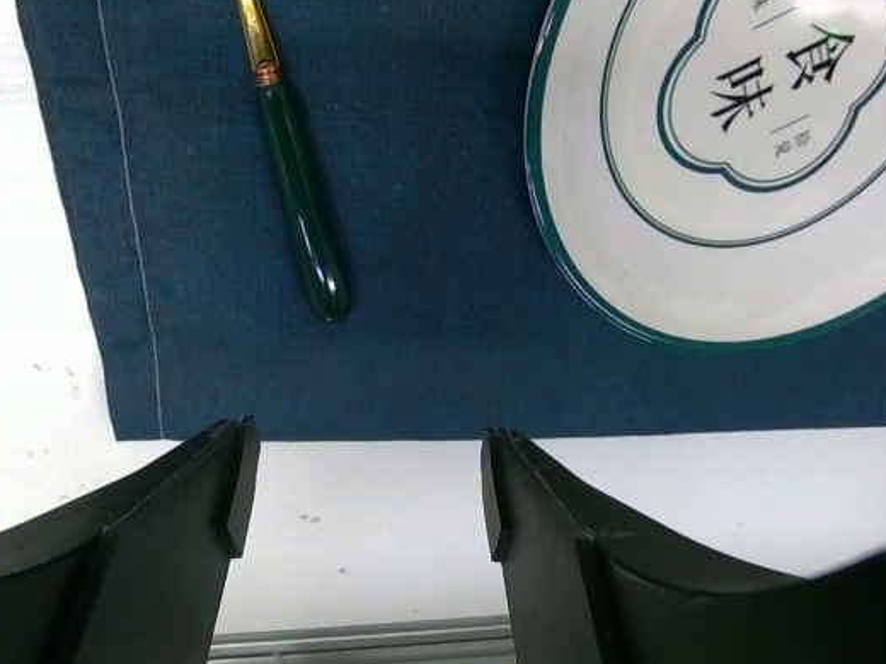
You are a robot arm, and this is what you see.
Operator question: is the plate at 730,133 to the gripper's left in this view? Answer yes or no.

No

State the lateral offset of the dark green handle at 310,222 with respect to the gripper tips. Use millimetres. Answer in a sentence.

The side offset from the fingertips to the dark green handle at 310,222 works out to 21 millimetres to the left.

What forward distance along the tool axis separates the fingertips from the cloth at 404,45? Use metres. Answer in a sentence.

For the fingertips to be even with the cloth at 404,45, the arm must advance 0.117 metres.

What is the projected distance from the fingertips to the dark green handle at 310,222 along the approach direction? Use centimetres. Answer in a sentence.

Only counting the approach direction, the dark green handle at 310,222 is forward of the fingertip plane by 9.4 centimetres.

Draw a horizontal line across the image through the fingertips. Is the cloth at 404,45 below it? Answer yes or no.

No.

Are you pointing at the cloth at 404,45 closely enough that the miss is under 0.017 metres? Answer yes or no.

No

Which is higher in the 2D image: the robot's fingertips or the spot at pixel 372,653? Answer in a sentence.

The robot's fingertips are higher in the 2D image.

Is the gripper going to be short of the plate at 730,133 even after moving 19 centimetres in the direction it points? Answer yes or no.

No

